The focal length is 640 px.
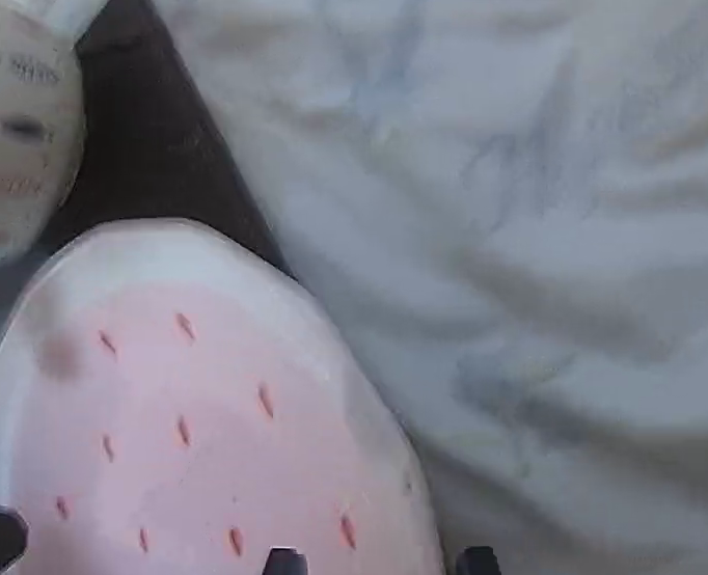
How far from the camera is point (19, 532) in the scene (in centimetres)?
17.5

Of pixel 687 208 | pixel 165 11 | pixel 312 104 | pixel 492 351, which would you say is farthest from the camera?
pixel 165 11

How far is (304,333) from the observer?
129 mm

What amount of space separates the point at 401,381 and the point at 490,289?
3.1 cm

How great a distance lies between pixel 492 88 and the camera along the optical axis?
131mm

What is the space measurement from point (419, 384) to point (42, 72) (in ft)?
0.534

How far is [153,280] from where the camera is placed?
0.166 meters

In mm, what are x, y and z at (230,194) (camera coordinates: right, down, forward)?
(-36, -28, 185)

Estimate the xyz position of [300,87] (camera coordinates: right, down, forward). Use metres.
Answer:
(-0.014, -0.054, 0.166)

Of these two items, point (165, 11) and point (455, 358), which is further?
point (165, 11)

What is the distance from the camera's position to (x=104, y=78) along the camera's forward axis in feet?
0.754

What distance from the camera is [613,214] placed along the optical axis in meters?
0.114

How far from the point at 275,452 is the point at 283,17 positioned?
0.391ft

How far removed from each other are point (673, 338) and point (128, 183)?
0.179 m

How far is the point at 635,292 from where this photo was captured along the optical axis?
0.363 ft

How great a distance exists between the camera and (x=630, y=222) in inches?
4.39

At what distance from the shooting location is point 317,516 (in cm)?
14.7

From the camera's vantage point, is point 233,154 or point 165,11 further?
point 165,11

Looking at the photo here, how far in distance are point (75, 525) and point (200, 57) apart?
16.7 centimetres

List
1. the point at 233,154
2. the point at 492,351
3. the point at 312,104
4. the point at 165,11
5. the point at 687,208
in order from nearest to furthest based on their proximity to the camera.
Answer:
the point at 687,208
the point at 492,351
the point at 312,104
the point at 233,154
the point at 165,11

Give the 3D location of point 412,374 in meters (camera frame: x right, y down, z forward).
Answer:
(0.013, 0.020, 0.144)

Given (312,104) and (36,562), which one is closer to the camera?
(312,104)

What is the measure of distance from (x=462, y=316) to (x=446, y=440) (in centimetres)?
2.8
